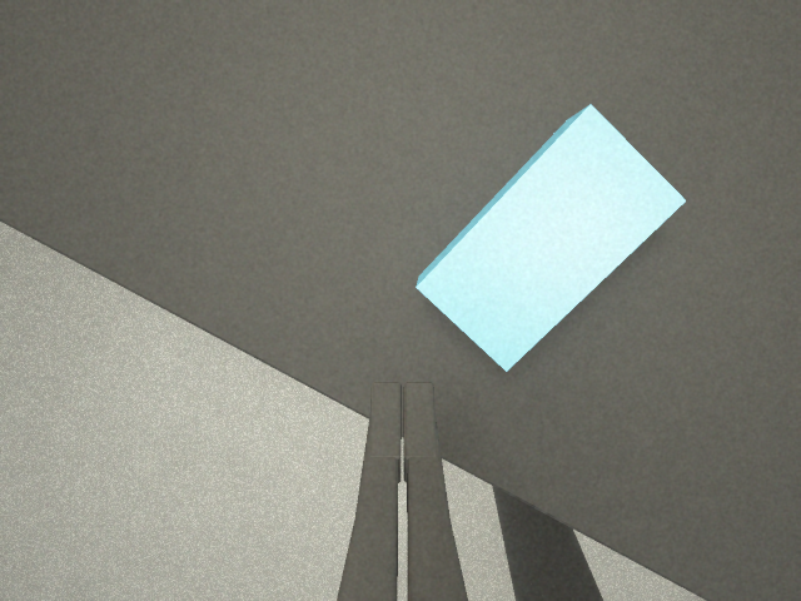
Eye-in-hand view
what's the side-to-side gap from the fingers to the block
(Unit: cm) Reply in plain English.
The off-center distance of the block from the gripper centerline is 4.7 cm to the right.
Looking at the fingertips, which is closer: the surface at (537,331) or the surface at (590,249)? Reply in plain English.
From the fingertips, the nearer of the surface at (537,331) and the surface at (590,249) is the surface at (537,331).
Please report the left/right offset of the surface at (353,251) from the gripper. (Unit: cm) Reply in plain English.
Seen from the wrist camera, the surface at (353,251) is offset from the fingertips by 1.9 cm to the left.
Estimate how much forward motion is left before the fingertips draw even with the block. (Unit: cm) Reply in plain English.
The forward distance from the fingertips along the approach axis to the block is 5.1 cm.
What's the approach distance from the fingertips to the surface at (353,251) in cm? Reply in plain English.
In the gripper's forward direction, the gap from the tips to the surface at (353,251) measures 7.2 cm.
